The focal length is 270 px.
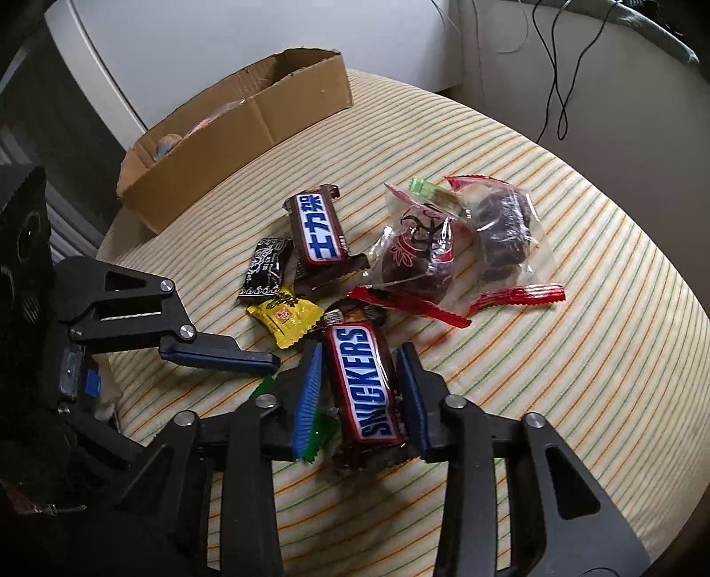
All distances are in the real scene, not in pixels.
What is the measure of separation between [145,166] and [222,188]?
0.605ft

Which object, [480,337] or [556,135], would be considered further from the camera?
[556,135]

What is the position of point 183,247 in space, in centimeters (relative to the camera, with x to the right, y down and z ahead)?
(-14.5, -2.7, 19.5)

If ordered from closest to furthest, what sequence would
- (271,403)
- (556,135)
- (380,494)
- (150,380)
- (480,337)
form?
(271,403)
(380,494)
(480,337)
(150,380)
(556,135)

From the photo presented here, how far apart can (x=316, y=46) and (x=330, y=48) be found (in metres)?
0.025

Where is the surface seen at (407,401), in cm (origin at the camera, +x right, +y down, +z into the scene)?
(1.8, 4.3, 8.9)

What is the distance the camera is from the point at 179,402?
131mm

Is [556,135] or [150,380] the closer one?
[150,380]

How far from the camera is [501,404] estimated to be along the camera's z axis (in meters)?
0.103

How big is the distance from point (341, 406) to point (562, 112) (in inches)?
22.33

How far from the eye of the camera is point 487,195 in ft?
0.420

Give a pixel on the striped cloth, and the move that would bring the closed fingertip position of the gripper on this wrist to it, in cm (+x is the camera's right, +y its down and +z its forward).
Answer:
[554, 399], offset (9.3, 2.1, -3.3)

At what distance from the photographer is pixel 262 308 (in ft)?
0.476

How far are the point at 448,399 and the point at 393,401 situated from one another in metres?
0.029

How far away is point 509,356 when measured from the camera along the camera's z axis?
112mm

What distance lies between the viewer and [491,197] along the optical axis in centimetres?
12.5

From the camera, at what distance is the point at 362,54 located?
1.142ft

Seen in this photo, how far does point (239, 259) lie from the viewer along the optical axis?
17.4 centimetres
